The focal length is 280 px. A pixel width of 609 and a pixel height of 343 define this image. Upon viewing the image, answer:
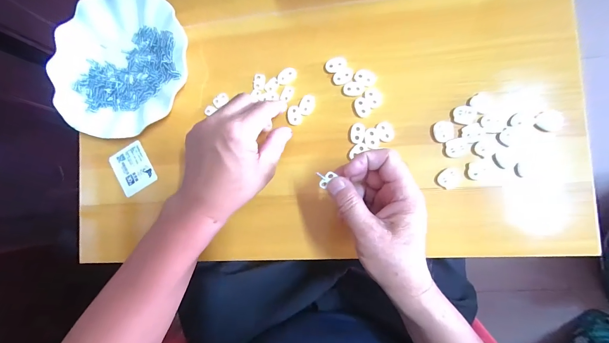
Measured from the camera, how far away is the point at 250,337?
0.36 metres

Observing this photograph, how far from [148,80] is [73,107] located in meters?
0.10

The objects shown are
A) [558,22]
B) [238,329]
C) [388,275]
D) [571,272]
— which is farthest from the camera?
[571,272]

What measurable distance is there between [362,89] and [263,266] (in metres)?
0.27

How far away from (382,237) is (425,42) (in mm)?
229

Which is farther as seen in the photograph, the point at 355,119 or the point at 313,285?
the point at 313,285

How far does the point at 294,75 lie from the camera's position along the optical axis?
13.22 inches

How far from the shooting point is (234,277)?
383 millimetres

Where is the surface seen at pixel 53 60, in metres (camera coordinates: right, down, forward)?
(-0.321, -0.142, 0.359)

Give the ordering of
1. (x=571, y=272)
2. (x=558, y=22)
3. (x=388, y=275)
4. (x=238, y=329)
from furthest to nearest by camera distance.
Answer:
(x=571, y=272)
(x=238, y=329)
(x=558, y=22)
(x=388, y=275)

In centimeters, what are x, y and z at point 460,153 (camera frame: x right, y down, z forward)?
(16.9, -1.9, 30.3)

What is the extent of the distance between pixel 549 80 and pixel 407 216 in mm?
225

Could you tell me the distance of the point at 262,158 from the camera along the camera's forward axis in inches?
10.96

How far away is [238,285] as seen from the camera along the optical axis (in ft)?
1.25

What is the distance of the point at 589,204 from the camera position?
27.9 centimetres

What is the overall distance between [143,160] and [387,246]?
0.32 metres

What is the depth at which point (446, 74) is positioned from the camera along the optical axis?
0.31m

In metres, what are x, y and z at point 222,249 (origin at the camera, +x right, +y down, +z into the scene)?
(-0.096, 0.091, 0.329)

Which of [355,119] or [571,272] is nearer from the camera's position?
[355,119]

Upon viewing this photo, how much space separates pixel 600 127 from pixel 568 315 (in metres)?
0.75

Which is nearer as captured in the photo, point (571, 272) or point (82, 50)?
point (82, 50)

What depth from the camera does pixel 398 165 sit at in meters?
0.24

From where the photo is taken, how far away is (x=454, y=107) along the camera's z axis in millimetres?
308
